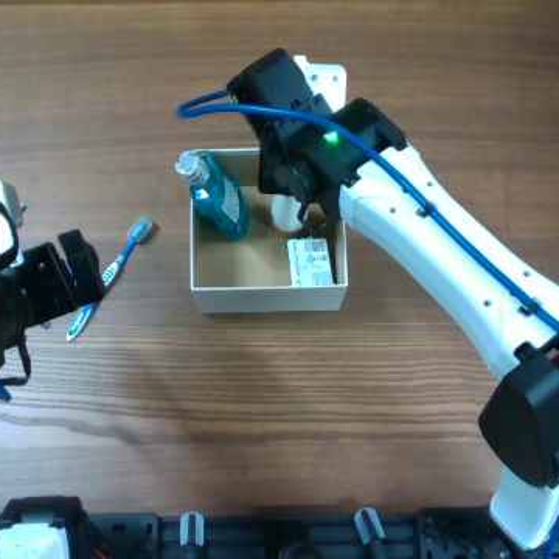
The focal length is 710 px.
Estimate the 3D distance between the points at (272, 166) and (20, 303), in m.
0.279
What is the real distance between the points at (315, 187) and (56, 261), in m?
0.238
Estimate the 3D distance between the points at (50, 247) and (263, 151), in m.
0.229
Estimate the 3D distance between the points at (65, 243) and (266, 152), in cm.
21.5
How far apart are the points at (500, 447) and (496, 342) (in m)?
0.100
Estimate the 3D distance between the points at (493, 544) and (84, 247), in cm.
48.6
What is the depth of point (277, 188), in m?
0.713
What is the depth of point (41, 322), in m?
0.628
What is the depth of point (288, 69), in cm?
57.7
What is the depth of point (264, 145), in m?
0.706
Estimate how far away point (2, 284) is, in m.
0.568
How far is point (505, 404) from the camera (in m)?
0.454
